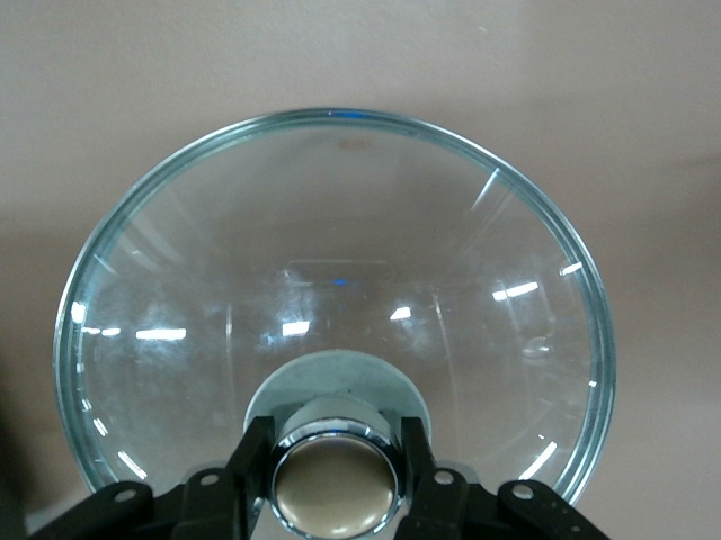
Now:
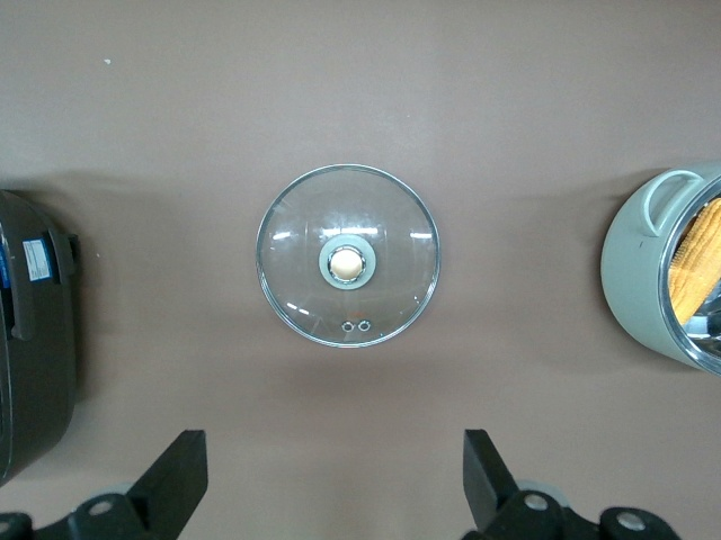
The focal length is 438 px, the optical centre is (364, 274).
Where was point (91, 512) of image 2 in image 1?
on the gripper
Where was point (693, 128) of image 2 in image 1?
out of view
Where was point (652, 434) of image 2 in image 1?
out of view
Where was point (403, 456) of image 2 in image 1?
hidden
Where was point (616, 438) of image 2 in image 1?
out of view
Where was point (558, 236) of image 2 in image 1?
out of view
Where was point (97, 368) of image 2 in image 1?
[48, 473]
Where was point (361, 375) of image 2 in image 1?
hidden
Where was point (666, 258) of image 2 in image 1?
out of view
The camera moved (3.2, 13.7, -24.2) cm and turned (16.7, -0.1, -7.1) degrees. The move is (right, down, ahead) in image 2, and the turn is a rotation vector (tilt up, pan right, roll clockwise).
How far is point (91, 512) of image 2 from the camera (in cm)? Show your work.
Match in image 1: it moves with the camera, so can't triangulate
Estimated depth ≈ 10.1 cm
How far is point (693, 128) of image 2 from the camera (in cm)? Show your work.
Match in image 1: out of view, so can't triangulate
Estimated depth ≈ 54.4 cm
